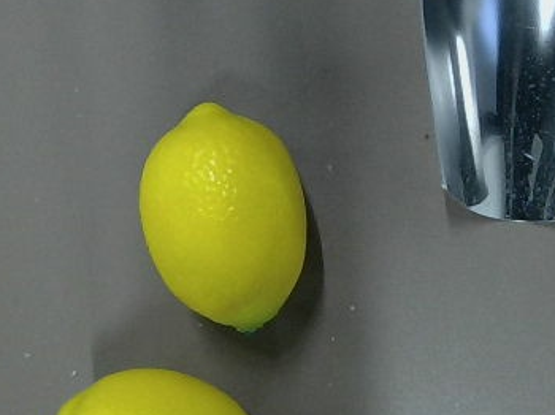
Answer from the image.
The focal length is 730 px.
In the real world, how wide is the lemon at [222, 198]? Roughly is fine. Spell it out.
Three inches.

